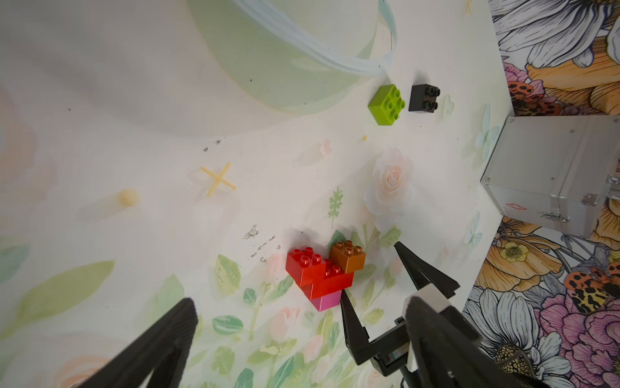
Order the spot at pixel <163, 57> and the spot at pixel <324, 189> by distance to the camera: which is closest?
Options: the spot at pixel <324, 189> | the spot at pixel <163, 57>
the spot at pixel <163, 57>
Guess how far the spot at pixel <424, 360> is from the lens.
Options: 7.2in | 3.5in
3.5in
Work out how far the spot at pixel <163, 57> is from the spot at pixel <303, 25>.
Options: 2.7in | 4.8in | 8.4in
4.8in
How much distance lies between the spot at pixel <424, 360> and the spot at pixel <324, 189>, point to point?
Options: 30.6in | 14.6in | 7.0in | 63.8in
7.0in
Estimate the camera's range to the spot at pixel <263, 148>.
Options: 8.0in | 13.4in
8.0in
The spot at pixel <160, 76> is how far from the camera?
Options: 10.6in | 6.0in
6.0in
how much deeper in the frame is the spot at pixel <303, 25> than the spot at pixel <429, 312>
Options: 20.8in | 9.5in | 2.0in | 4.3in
4.3in
